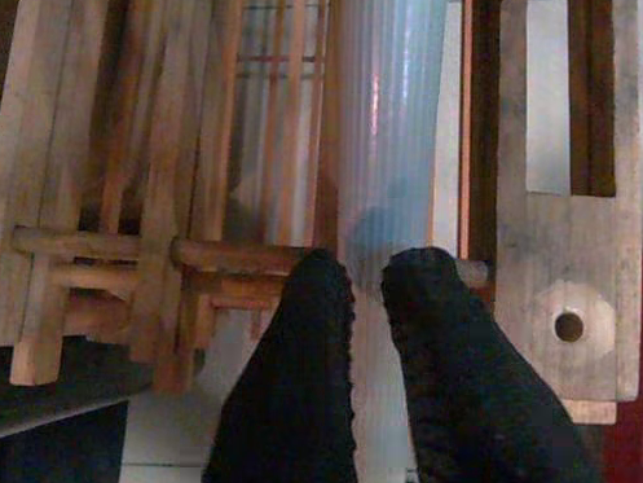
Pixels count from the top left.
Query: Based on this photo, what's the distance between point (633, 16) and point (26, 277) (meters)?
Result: 0.181 m
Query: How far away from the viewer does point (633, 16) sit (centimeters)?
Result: 14.2 cm
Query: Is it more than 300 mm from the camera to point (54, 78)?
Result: No
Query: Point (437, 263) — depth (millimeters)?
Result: 93 mm
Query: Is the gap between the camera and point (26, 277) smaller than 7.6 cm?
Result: No
